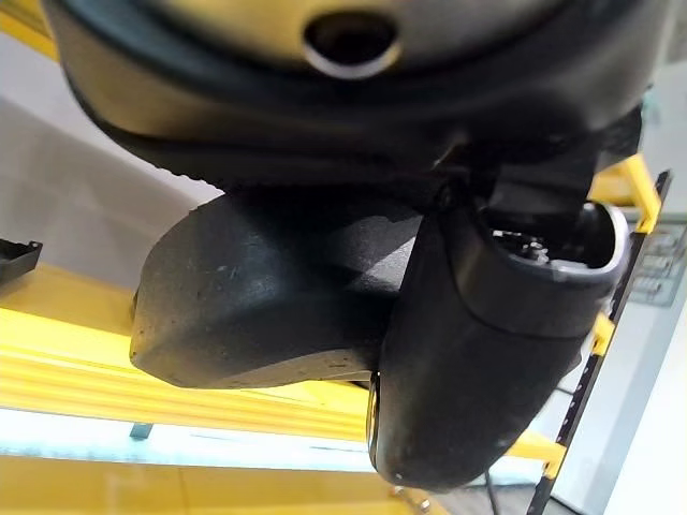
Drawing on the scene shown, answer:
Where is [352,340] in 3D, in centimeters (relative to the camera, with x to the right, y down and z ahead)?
(-0.2, 2.0, 9.1)

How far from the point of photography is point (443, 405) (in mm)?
77

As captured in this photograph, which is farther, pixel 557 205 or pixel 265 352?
pixel 265 352

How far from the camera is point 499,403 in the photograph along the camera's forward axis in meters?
0.07

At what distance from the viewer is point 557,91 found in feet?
0.16

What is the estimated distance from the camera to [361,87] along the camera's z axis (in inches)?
2.04

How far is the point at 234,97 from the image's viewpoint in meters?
0.05

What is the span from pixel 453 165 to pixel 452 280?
2.2 cm

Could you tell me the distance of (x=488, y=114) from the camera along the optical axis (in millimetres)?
52

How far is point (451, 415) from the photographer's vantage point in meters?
0.08

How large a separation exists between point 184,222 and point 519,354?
10.3 cm

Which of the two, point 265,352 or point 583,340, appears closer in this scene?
point 583,340

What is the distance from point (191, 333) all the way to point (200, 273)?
0.058 feet

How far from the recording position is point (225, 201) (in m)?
0.10

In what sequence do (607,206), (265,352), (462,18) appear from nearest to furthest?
(462,18) → (607,206) → (265,352)

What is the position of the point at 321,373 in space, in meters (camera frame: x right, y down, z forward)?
(-0.012, 0.034, 0.107)

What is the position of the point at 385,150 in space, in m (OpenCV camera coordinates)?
(0.005, -0.022, 0.060)

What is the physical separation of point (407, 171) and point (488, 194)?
1.6 cm

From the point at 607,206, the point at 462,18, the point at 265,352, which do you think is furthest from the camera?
the point at 265,352

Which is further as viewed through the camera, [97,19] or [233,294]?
[233,294]

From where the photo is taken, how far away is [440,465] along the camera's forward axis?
0.294 feet

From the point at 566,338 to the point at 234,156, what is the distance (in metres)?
0.07
